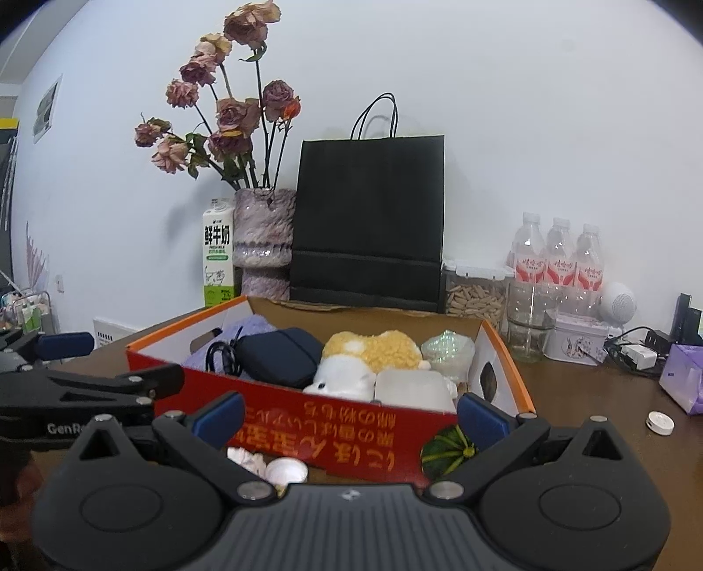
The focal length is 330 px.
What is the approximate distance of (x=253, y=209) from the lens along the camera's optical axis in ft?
1.805

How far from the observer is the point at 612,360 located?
42.8 cm

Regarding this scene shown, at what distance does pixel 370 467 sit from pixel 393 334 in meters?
0.162

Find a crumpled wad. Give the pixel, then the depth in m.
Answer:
(248, 459), 0.199 m

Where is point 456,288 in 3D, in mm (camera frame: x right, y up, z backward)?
(164, 45, -496)

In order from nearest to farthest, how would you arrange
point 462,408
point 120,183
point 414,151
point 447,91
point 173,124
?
point 462,408 → point 414,151 → point 447,91 → point 173,124 → point 120,183

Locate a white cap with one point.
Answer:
[286, 471]

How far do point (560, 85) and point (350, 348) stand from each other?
0.649 m

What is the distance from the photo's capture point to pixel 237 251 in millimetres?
585

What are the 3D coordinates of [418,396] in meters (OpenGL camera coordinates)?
(0.052, -0.063, -0.253)

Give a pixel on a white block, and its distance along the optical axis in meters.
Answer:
[415, 389], 0.262 meters

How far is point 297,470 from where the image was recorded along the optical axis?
8.26 inches

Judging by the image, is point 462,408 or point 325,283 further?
point 325,283

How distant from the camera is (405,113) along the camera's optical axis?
54.3cm

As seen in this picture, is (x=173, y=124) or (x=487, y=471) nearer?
(x=487, y=471)

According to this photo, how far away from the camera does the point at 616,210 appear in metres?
0.457

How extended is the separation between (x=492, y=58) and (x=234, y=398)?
0.719 metres

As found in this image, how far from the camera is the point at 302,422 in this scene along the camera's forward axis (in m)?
0.210

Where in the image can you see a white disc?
(659, 423)

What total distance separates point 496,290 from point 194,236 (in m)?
0.719

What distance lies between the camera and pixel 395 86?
531 mm
